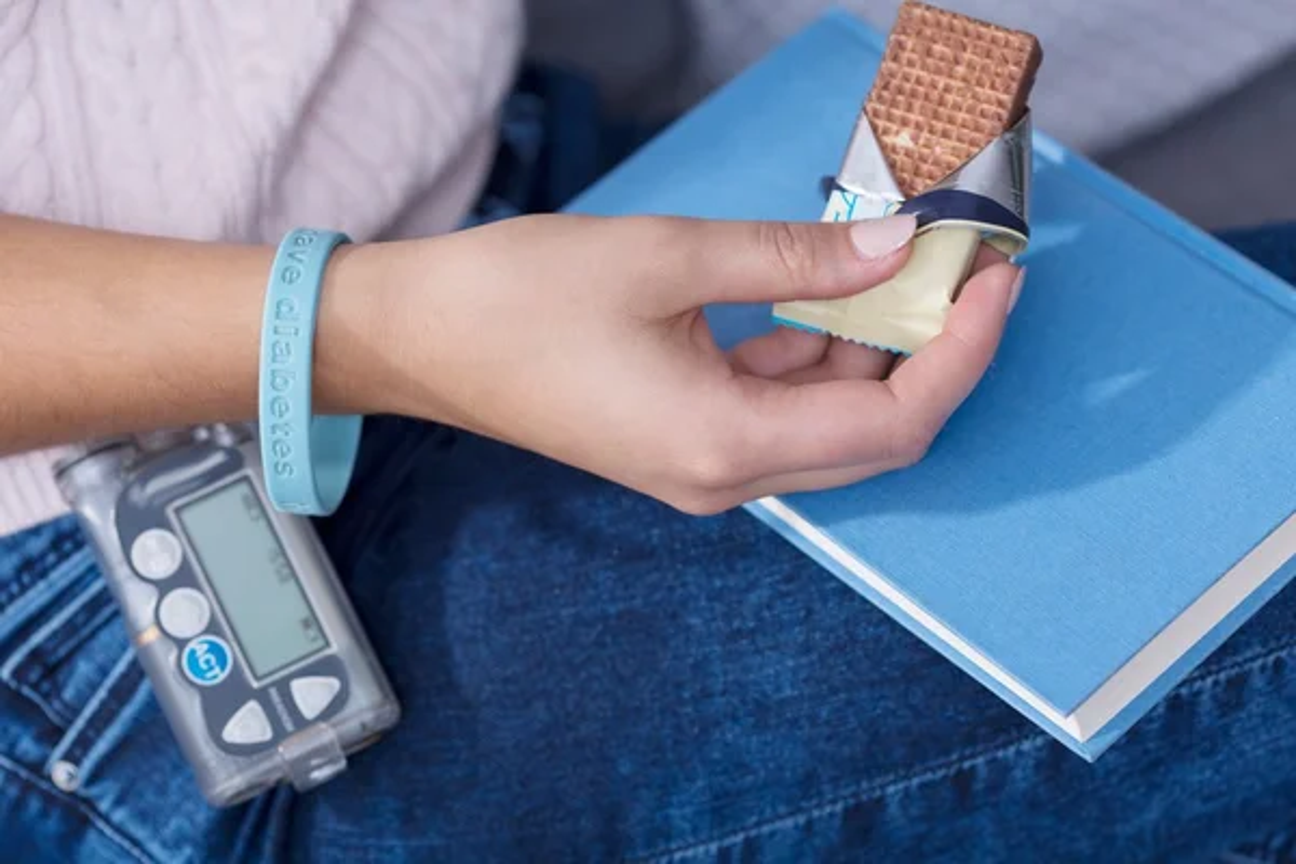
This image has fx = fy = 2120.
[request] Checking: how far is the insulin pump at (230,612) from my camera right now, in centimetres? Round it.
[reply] 52cm
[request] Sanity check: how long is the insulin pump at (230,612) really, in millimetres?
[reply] 95mm
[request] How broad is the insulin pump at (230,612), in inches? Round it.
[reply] 2in
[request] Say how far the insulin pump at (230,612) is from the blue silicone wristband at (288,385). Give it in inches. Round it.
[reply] 3in
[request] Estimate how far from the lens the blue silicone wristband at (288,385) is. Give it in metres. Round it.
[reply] 0.47m
